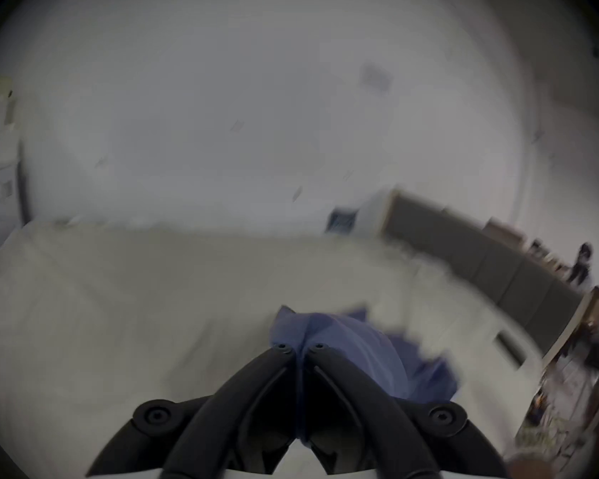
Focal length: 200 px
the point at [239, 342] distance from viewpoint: 12.2 inches
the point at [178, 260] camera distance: 18.5 inches
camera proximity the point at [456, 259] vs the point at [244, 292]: The point at [244, 292]
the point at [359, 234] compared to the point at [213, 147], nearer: The point at [213, 147]
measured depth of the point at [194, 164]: 30.1 inches
